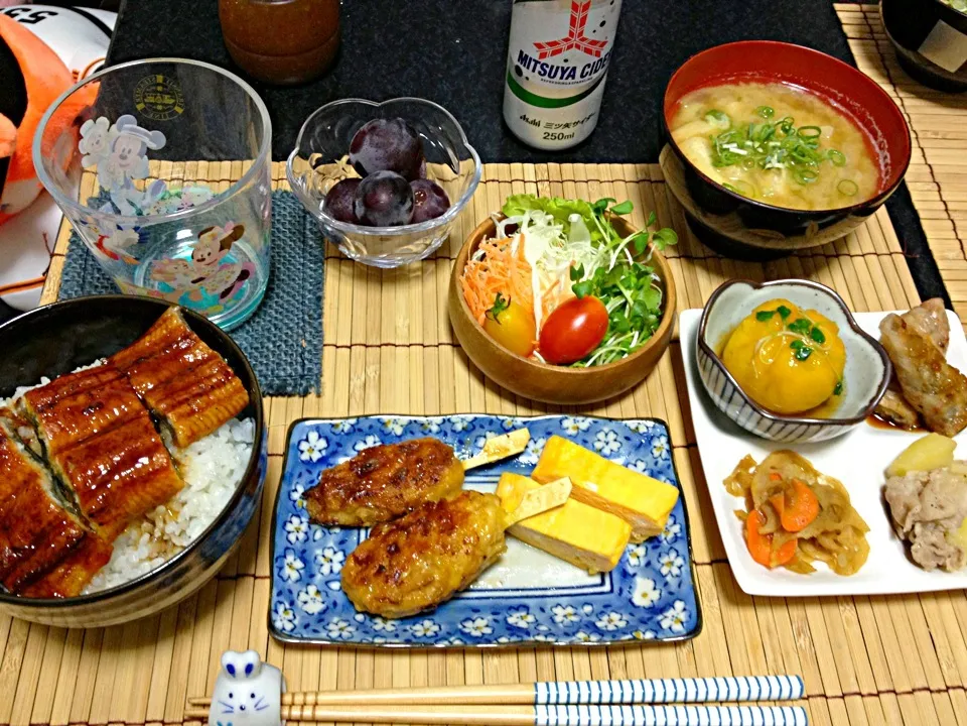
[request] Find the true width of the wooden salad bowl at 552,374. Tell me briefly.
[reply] Something like 8.2 cm.
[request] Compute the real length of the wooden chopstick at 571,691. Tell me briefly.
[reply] 21.2 cm, roughly.
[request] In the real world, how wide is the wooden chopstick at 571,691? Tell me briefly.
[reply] Somewhere near 0.7 cm.
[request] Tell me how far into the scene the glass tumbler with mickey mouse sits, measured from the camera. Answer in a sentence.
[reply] It's 47.5 cm away.
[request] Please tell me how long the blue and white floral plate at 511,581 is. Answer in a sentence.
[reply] I'd put the blue and white floral plate at 511,581 at 15.1 cm.
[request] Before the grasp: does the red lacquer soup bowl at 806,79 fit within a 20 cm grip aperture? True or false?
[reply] true
